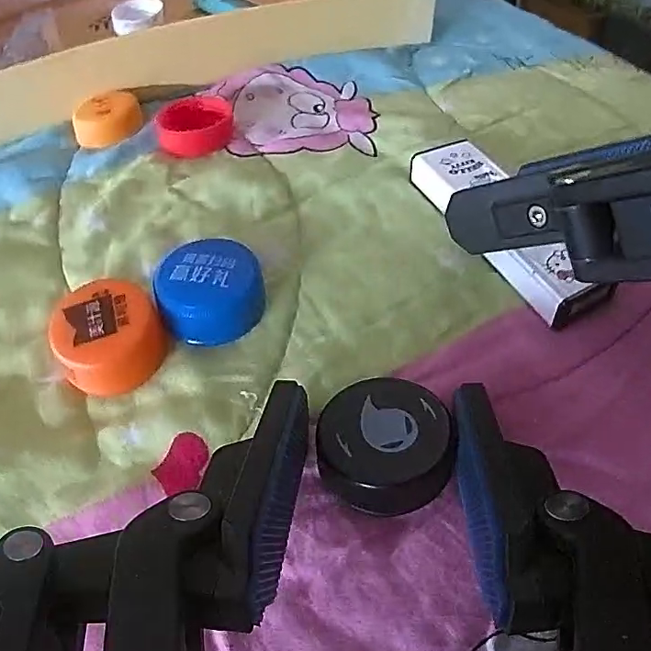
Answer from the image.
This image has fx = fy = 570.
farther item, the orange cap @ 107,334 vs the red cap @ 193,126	red cap
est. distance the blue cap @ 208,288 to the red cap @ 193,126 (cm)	9.8
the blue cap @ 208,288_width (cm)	2.8
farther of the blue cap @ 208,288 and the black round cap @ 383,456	blue cap
